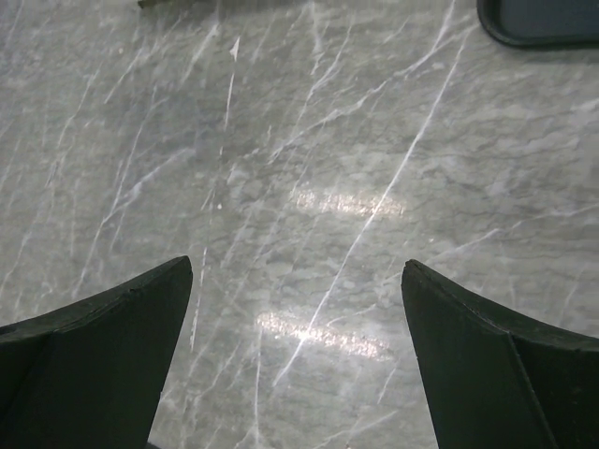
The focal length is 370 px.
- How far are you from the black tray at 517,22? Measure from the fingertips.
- About 0.249 m.
